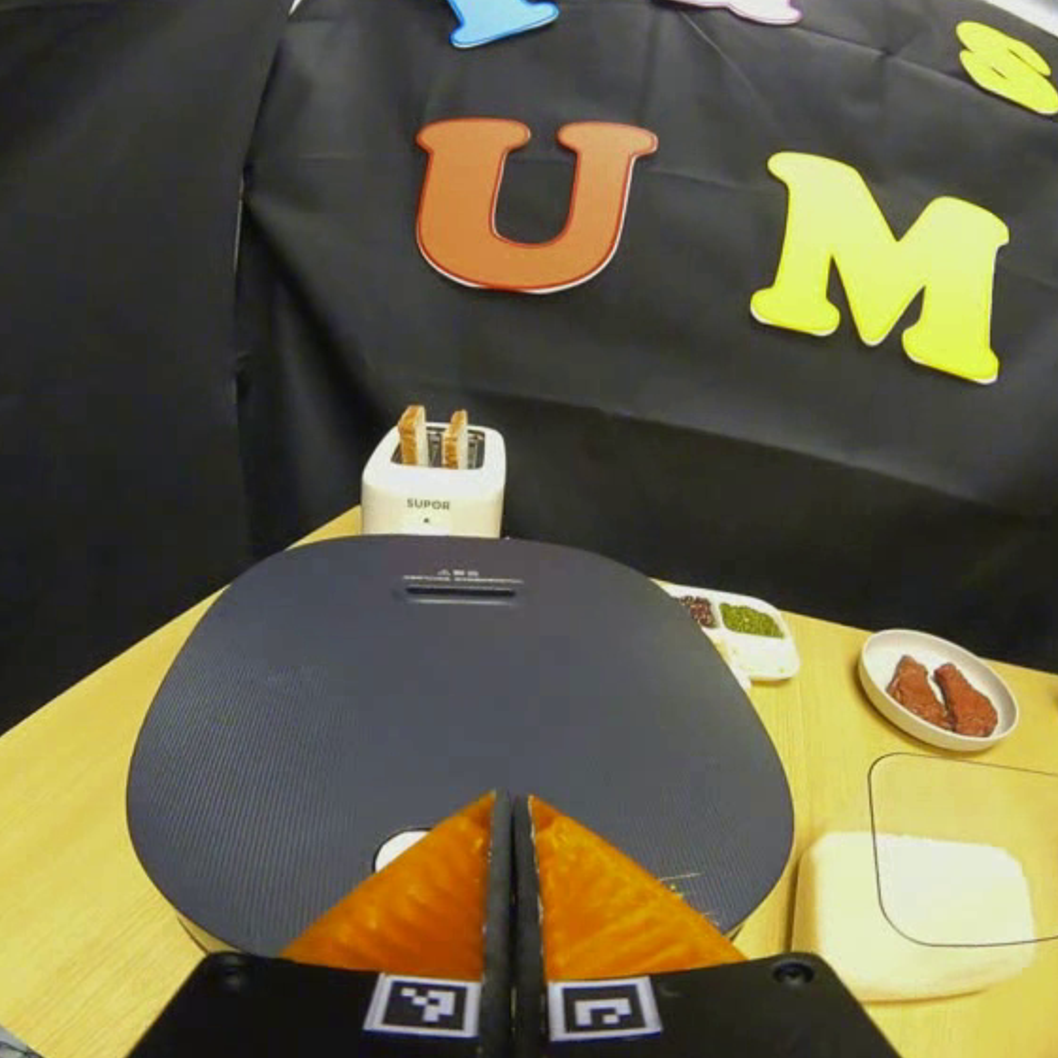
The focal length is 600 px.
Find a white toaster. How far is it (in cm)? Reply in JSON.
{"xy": [434, 476], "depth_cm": 48.5}
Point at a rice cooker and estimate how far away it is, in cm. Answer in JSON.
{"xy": [462, 721], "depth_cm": 18.0}
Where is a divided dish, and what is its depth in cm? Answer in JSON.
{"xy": [732, 623], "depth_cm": 59.2}
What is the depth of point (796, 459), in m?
0.673
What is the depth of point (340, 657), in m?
0.198
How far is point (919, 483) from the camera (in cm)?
64.3
